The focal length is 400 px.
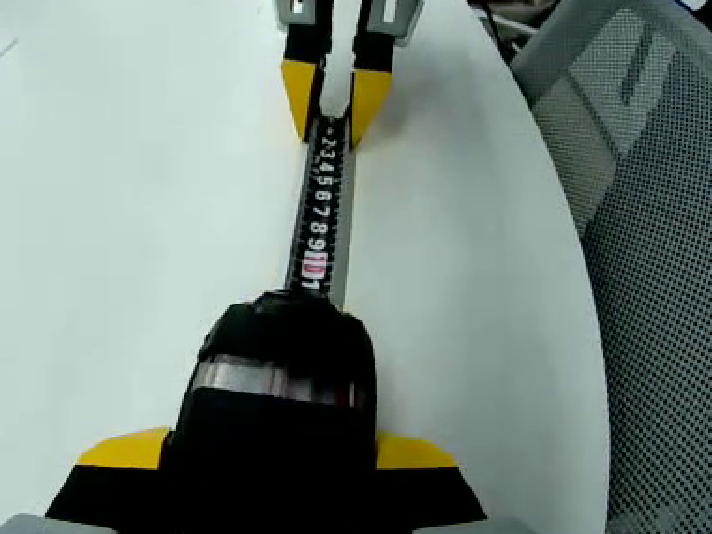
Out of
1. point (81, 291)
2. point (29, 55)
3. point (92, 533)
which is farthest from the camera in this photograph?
point (29, 55)

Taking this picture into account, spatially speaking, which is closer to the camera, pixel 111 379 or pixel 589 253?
pixel 111 379

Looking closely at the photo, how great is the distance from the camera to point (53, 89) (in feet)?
0.82

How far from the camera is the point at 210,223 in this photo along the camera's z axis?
195mm

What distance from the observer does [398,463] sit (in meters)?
0.09

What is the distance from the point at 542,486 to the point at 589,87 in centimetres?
27.6

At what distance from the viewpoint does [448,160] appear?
0.24 meters

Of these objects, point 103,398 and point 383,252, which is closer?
point 103,398

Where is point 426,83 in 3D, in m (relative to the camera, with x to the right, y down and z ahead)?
(0.061, -0.143, 0.287)

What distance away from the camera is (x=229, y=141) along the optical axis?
228 mm

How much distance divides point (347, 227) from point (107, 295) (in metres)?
0.13

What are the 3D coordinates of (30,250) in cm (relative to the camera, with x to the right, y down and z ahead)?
(-18.3, -0.8, 17.0)

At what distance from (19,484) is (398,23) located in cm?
30.6

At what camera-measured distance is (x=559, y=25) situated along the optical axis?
26.8 cm

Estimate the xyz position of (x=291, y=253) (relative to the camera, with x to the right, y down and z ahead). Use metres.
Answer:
(-0.031, -0.006, 0.190)

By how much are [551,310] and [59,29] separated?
1.884ft

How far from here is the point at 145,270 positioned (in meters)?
0.18

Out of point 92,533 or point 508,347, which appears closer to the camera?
point 92,533

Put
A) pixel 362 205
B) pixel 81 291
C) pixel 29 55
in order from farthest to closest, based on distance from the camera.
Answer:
pixel 29 55
pixel 362 205
pixel 81 291

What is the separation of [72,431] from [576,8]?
0.45 metres

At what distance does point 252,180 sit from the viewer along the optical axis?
21.3 centimetres

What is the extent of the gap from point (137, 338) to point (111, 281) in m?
0.04

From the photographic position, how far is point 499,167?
0.25m
